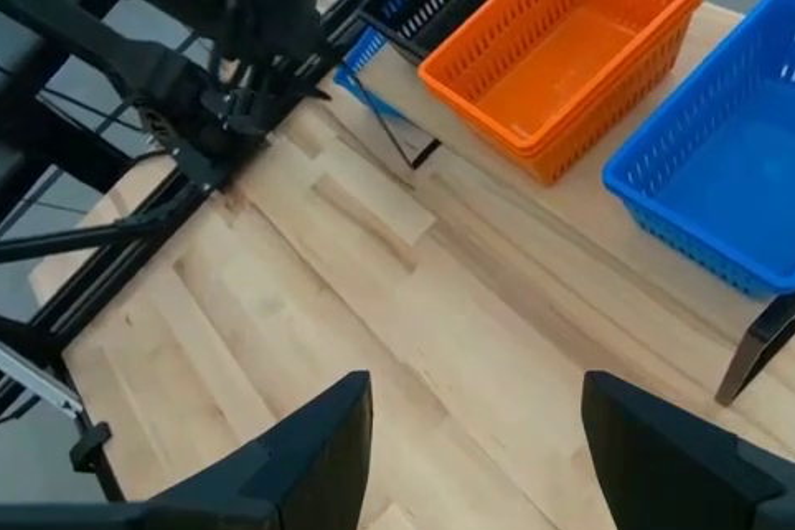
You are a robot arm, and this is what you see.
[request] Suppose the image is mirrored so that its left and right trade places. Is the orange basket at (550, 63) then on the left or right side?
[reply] Left
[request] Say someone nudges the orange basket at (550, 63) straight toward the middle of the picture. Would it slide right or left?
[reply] Left
